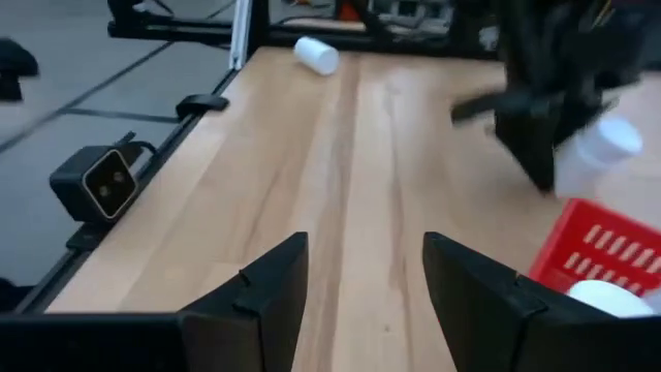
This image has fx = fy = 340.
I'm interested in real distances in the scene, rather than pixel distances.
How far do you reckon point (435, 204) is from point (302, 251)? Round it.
around 23 centimetres
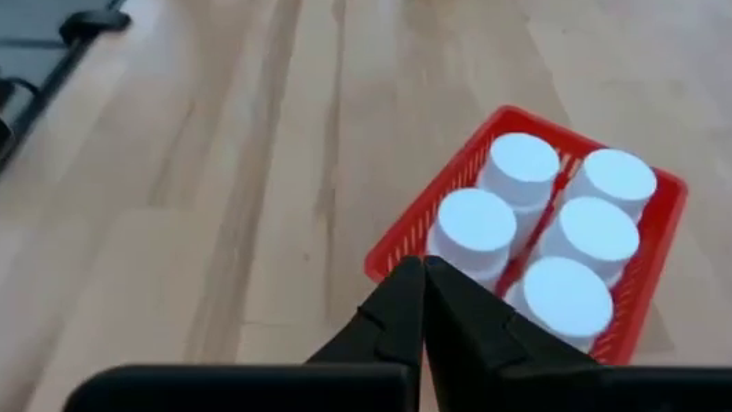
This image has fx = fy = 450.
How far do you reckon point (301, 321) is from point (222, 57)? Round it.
around 27 centimetres
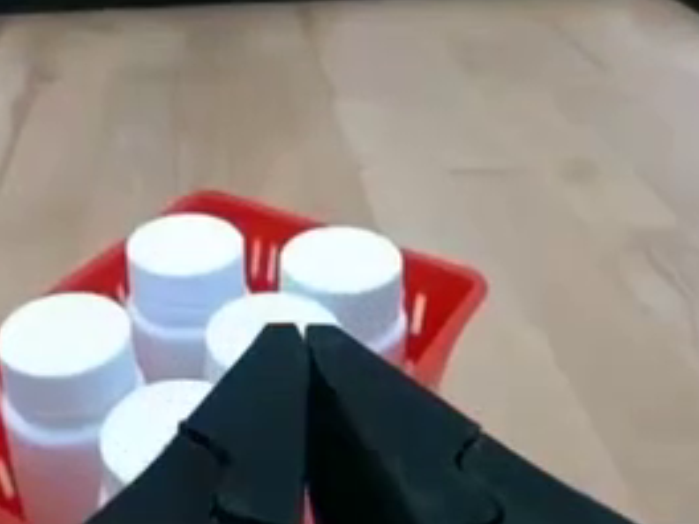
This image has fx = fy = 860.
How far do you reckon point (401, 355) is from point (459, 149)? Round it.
around 25 centimetres
